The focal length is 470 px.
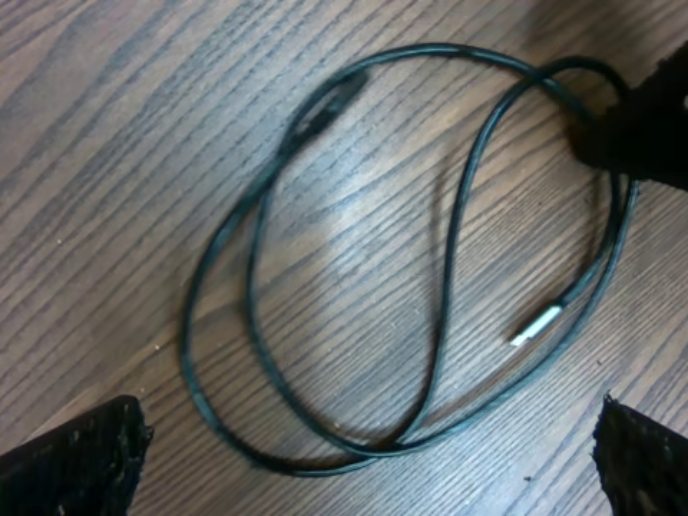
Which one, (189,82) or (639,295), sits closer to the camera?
(189,82)

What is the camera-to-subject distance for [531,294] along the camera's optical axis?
8.92 inches

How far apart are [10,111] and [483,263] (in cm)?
21.2

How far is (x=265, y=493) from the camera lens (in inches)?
8.59

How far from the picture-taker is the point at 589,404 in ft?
0.772

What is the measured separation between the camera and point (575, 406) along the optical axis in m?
0.235

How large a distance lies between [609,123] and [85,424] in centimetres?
22.1

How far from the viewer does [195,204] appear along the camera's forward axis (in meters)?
0.205

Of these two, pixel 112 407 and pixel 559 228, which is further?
pixel 559 228

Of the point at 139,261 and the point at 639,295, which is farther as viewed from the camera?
the point at 639,295

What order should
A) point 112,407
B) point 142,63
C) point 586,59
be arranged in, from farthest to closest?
1. point 586,59
2. point 142,63
3. point 112,407

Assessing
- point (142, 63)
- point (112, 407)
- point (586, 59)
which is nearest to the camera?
point (112, 407)

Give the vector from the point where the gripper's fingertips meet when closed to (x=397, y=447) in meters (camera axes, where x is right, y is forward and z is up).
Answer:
(0.020, 0.129, -0.058)

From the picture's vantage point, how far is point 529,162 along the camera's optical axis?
22.1 centimetres

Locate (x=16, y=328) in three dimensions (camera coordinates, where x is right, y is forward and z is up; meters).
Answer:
(-0.135, 0.200, -0.029)

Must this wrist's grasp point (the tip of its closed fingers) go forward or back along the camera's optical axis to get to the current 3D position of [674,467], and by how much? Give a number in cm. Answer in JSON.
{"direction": "back", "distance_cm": 2.7}

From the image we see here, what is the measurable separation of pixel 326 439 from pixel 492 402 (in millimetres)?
84

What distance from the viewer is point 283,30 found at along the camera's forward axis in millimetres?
204

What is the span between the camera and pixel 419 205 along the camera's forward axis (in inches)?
8.52

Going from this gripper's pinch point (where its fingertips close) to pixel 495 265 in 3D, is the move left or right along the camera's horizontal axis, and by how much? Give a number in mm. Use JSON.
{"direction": "right", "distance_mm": 68}

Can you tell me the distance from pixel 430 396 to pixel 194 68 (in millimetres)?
182

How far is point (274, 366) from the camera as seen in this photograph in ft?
0.702

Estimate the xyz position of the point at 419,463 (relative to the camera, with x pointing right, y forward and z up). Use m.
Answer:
(0.037, 0.226, -0.101)

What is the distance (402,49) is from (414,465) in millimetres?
197

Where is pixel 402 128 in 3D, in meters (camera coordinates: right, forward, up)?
(0.027, 0.213, 0.060)

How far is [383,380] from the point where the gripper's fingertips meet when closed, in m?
0.129
